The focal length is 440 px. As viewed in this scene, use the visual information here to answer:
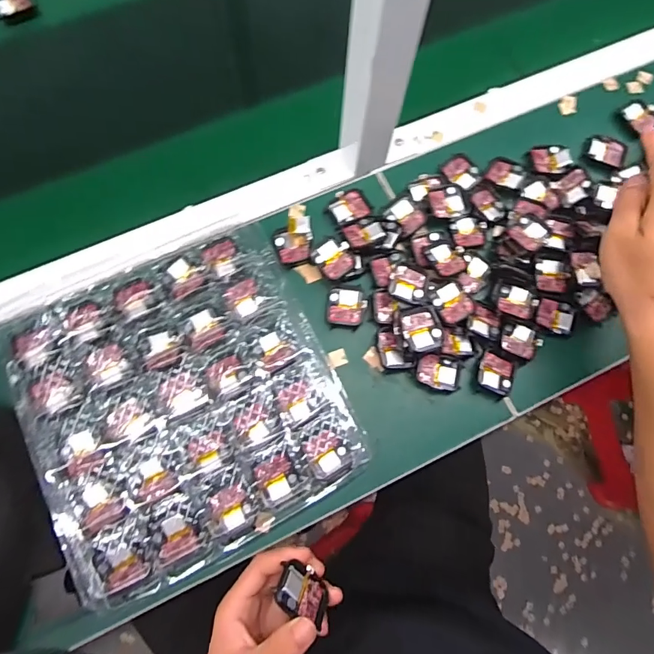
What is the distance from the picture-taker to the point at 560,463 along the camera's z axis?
1.131m

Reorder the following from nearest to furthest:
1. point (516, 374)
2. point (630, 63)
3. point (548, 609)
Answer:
1. point (516, 374)
2. point (630, 63)
3. point (548, 609)

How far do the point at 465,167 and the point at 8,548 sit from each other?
0.565 meters

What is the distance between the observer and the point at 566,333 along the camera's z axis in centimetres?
44.4

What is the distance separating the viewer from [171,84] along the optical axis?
2.641 feet

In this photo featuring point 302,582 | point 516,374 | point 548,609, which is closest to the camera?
point 302,582

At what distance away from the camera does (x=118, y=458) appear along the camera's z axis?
38.2 cm

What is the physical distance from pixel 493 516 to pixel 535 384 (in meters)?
0.794

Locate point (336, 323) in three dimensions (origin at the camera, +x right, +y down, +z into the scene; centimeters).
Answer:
(1.0, -0.3, 43.7)

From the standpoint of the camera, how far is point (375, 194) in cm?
47.7

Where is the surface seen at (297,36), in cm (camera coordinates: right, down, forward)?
(-5.5, -55.4, 83.1)

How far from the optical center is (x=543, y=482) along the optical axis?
44.01 inches

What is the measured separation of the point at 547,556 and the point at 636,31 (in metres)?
1.077

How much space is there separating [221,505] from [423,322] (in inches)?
9.84

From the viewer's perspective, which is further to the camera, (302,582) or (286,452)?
(286,452)

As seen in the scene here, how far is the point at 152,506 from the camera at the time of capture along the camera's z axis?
375mm

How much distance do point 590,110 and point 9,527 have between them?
2.408 ft

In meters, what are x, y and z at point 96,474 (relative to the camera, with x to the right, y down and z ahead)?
(-0.200, 0.128, 0.379)

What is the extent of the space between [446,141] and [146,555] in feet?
1.687

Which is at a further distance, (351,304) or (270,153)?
(270,153)

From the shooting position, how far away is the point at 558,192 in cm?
47.5

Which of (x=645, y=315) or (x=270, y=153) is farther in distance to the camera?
(x=270, y=153)

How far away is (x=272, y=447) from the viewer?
39.3 cm
